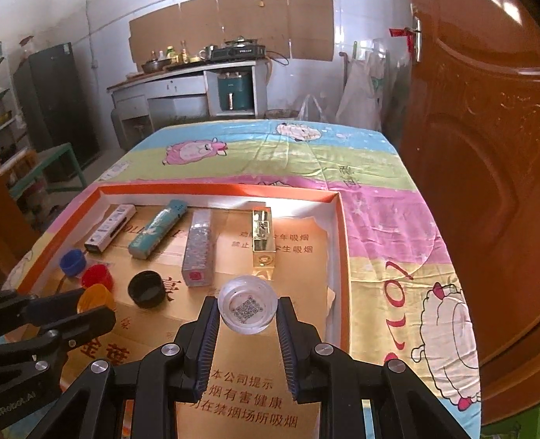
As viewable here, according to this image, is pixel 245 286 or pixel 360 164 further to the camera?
pixel 360 164

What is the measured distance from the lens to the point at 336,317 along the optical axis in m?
0.153

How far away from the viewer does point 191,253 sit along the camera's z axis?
0.181 metres

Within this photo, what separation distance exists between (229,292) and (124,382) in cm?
7.2

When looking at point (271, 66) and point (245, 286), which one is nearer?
point (245, 286)

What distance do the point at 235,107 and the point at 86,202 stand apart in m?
1.527

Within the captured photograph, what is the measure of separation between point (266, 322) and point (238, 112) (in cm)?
167.7

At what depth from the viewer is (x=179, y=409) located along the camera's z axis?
0.108m

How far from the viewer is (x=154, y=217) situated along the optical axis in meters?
0.234

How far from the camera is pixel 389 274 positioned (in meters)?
0.193

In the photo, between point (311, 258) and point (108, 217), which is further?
point (108, 217)

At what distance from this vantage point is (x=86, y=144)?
6.644 feet

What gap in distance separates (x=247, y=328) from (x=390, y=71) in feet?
5.009

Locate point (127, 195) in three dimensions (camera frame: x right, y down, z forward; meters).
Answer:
(-0.178, -0.034, 0.264)

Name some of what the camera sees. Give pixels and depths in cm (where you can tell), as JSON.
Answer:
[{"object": "clear cap", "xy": [248, 308]}, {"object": "kitchen counter", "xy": [184, 87], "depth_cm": 140.2}]

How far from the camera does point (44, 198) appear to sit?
131.4 cm

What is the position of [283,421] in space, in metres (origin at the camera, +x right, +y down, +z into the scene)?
(0.011, 0.119, 0.106)

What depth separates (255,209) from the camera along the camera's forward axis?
22.9 cm
